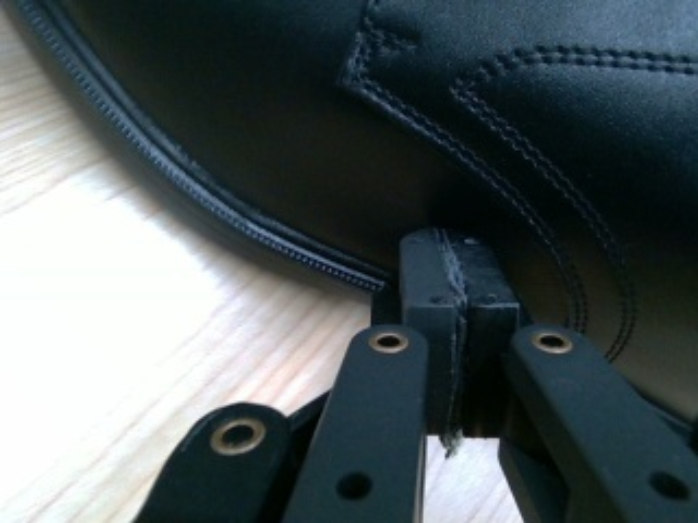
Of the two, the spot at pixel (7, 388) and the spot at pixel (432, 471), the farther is the spot at pixel (432, 471).
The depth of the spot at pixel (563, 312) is 0.099 meters.
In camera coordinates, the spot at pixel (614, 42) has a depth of 0.074 meters.
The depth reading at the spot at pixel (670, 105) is 0.074 meters.
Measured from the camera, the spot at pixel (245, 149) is 0.102 meters away.
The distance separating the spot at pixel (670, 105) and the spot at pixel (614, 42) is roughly 0.014 meters.
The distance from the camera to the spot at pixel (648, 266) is 0.087 meters.
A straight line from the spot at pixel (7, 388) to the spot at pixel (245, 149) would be 0.069 meters long.
